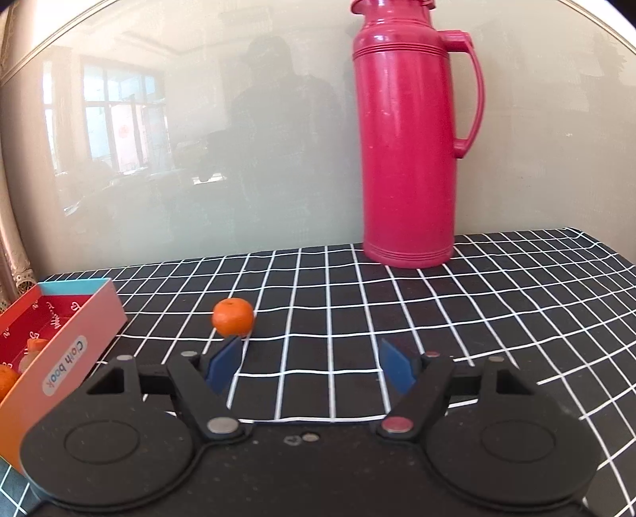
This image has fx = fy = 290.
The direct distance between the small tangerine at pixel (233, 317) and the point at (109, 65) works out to 52 centimetres.
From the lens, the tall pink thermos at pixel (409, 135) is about 31 centimetres away.
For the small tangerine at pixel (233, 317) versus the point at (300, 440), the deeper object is the small tangerine at pixel (233, 317).
